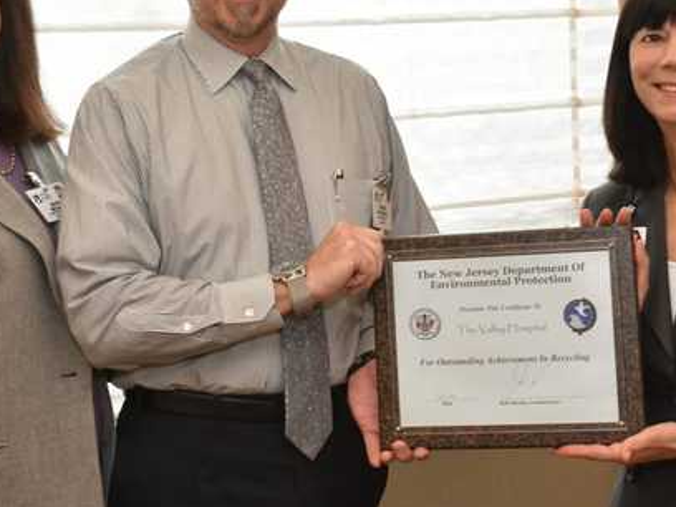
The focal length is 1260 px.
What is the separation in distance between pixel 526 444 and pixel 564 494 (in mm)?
1454

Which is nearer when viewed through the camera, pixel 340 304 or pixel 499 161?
pixel 340 304

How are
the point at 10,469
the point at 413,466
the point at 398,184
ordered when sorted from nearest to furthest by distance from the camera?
the point at 10,469
the point at 398,184
the point at 413,466

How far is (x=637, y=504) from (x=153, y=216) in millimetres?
1023

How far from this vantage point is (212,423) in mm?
2293

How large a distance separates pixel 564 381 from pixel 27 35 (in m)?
1.21

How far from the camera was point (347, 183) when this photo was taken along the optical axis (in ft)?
8.07

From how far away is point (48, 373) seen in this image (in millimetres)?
2221

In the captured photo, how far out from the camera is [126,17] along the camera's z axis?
311 cm

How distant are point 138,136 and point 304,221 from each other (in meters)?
0.35

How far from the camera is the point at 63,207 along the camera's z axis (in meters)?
2.28

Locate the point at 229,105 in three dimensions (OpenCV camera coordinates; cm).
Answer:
(-21, -28, 239)

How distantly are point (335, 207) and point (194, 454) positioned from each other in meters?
0.54

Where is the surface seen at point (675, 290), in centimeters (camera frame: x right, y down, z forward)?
(60, 7, 224)

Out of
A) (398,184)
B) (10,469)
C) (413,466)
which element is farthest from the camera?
(413,466)

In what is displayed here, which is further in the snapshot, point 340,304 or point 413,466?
point 413,466

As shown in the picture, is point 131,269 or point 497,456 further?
point 497,456

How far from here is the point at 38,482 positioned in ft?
7.21

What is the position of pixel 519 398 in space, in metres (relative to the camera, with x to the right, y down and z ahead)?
(0.32, 0.26, 2.25)

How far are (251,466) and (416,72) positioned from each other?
1504mm

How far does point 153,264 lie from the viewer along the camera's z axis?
2.29 meters

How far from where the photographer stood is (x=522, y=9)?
3.54 m

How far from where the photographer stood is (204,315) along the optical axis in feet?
7.20
